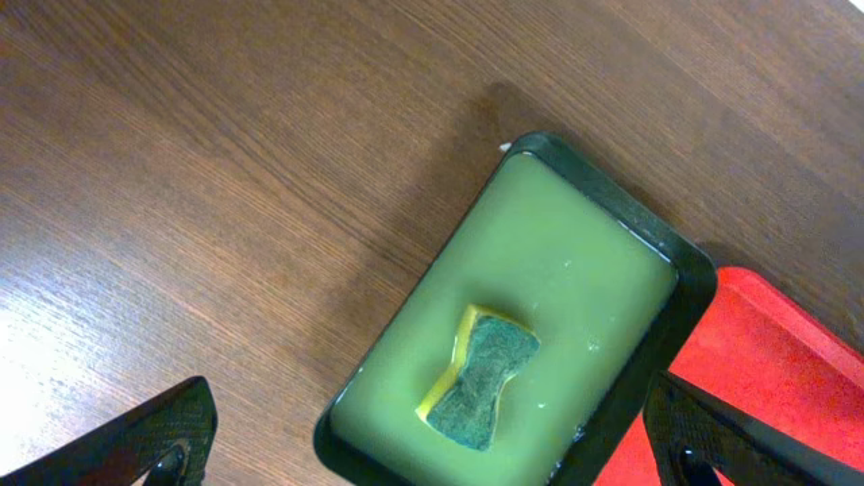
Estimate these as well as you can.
Ignoring left-right and up-down, how far ahead of the fingers along the gripper's pointing direction is the sponge?
A: 12cm
B: 18cm
B
How far forward is the dark green tray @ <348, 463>, measured from the fingertips along where the gripper points?
A: 20cm
B: 6cm
C: 14cm
D: 9cm
C
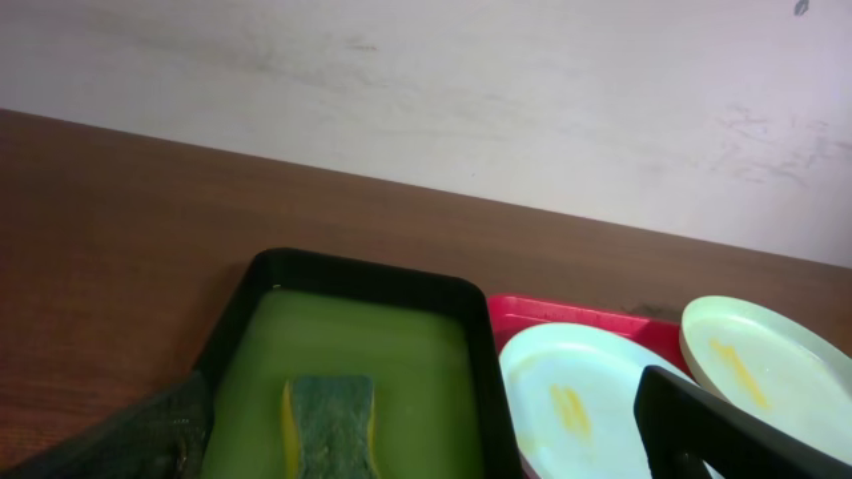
Ignoring left-right and up-down, how far ahead of the fingers along the gripper's pointing direction is the sponge?
A: 19cm
B: 12cm
B
How far forward is the tray @ <317, 304>, measured from the fingertips along where the gripper points?
A: 13cm
B: 23cm
B
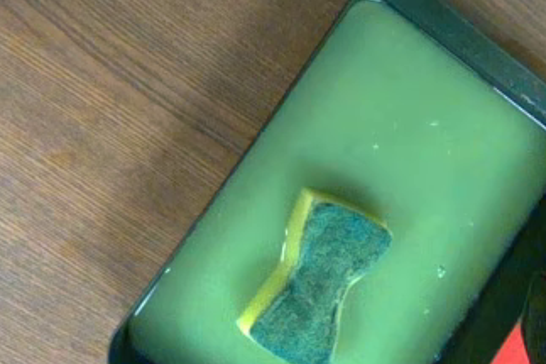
Ignoring left-right and up-down, how far ahead of the fingers along the gripper's pointing direction is the sponge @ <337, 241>?
A: 18cm
B: 38cm
A
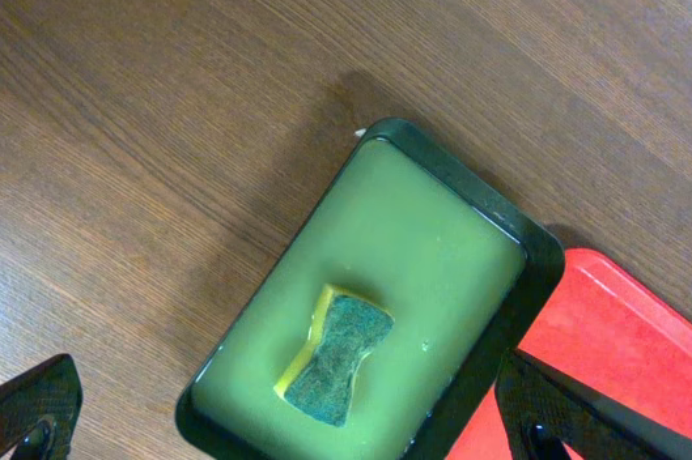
Ignoring left-right and up-down, how far ahead of the fingers along the gripper's pointing direction is the dark green tray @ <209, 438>?
A: 9cm
B: 5cm
C: 3cm
D: 14cm
D
